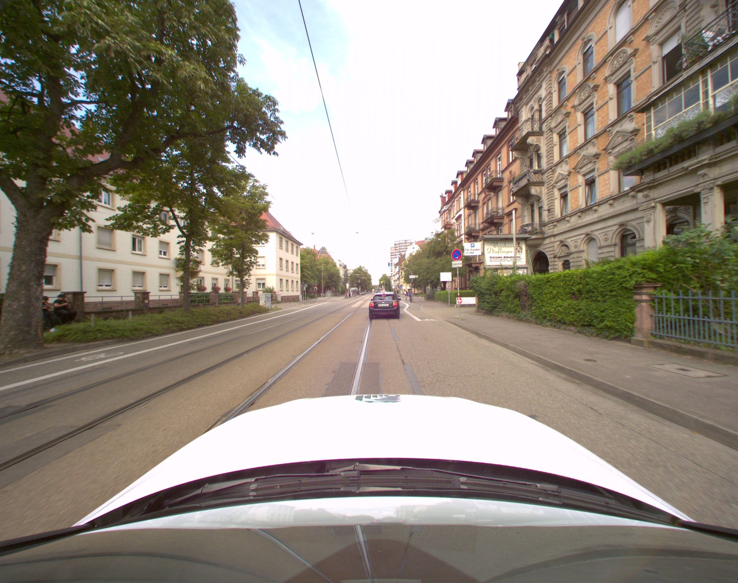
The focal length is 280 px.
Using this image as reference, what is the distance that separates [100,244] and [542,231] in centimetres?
3187

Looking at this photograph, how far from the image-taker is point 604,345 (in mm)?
6690

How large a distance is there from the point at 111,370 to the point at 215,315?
1050cm

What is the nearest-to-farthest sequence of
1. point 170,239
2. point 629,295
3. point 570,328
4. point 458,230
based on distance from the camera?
point 629,295 < point 570,328 < point 170,239 < point 458,230

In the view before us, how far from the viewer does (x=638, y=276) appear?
251 inches

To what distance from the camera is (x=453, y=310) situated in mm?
20167

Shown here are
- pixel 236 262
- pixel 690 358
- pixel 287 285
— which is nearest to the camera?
pixel 690 358

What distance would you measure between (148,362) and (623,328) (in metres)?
11.4

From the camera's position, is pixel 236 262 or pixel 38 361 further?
pixel 236 262

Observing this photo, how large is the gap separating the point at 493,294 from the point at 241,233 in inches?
679

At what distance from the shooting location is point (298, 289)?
48.8 metres

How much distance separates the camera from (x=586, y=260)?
16.2 metres

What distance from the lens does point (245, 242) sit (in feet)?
61.2

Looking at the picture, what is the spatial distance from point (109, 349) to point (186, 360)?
4151mm

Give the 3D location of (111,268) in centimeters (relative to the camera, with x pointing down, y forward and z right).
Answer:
(-159, 2063, -1961)

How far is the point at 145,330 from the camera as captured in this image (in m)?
10.5

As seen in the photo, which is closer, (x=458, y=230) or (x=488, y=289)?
(x=488, y=289)

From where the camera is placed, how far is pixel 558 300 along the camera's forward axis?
929 cm

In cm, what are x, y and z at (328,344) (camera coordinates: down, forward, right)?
(157, 803, -134)

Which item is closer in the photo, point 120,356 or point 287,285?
point 120,356

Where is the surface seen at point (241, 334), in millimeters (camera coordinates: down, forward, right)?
(1695, 10550, -5073)

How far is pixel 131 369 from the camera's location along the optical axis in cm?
577

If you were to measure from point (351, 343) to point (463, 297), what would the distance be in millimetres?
16898
